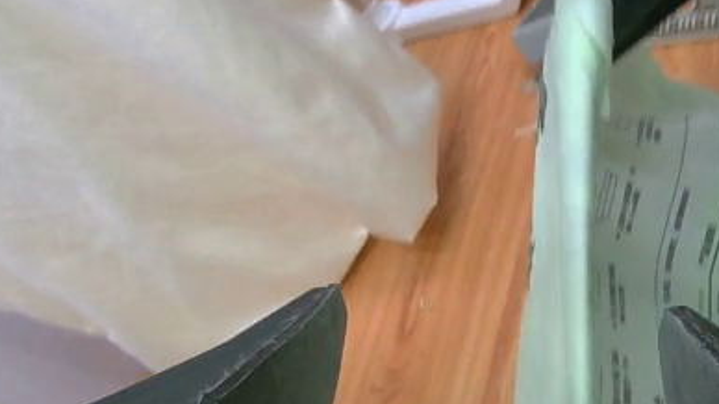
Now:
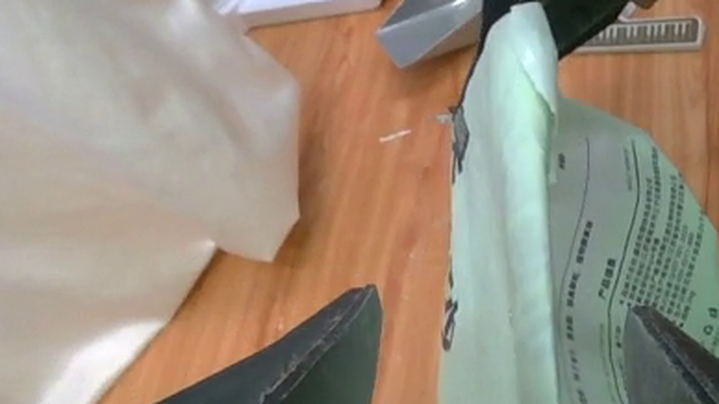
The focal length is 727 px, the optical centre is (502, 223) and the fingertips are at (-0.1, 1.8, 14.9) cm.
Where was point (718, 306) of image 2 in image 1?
out of view
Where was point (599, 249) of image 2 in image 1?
[698, 216]
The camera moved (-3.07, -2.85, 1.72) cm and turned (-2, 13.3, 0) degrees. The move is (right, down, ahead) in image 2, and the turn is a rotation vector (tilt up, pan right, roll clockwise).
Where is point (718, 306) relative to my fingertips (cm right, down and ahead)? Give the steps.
Same point in image 1: out of view, so can't triangulate
Depth by eye ≈ 33.9 cm
Right of the camera = (x - centre x) × depth / focal length = (718 - 502) × 33.9 / 727 = 10.1 cm
Down from the camera = (y - centre y) × depth / focal length = (306 - 223) × 33.9 / 727 = 3.9 cm
From the fingertips = (right, down, depth) - fingertips = (10.1, 3.9, 33.9) - (-0.1, 1.8, 14.9) = (10.2, 2.1, 19.0) cm
Between the fingers? no
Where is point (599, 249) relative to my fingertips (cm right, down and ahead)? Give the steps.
Same point in image 1: (698, 216)
Lens distortion: small
Without the rotation = (698, 216) rotated by (2, -13.3, 0) degrees = (525, 191)
Disparity in x = 525 - 599 = -74 px
Pixels from centre = 525 - 502 = 23 px
Depth = (focal length × move right - pixels from centre × move ahead) / disparity = (727 × (-3.07) - 23 × 1.72) / (-74) = (-2231.89 - 39.56) / (-74) = -2271.45 / (-74) = 30.7 cm
Right of the camera = (x - centre x) × depth / focal length = (599 - 502) × 30.7 / 727 = 4.1 cm
Down from the camera = (y - centre y) × depth / focal length = (249 - 223) × 30.7 / 727 = 1.1 cm
From the fingertips = (right, down, depth) - fingertips = (4.1, 1.1, 30.7) - (-0.1, 1.8, 14.9) = (4.2, -0.7, 15.8) cm
Between the fingers? no
